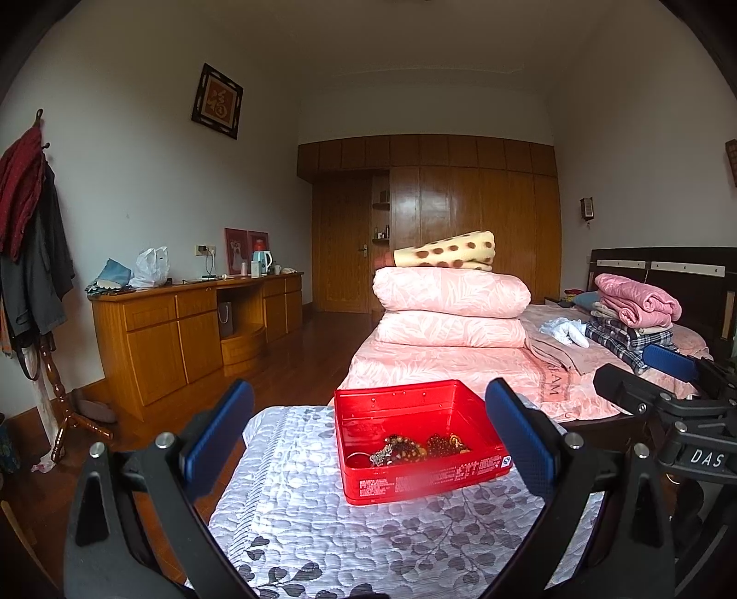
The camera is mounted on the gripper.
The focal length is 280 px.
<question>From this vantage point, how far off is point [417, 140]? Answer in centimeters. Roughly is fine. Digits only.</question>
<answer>331</answer>
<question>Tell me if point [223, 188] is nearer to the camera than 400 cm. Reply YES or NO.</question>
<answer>YES</answer>
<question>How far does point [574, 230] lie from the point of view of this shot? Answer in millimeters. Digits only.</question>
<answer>2738</answer>
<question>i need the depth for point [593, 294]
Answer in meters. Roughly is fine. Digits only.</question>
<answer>1.76</answer>
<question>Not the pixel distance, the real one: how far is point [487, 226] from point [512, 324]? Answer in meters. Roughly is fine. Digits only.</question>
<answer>2.61</answer>
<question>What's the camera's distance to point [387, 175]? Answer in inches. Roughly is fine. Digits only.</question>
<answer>144</answer>
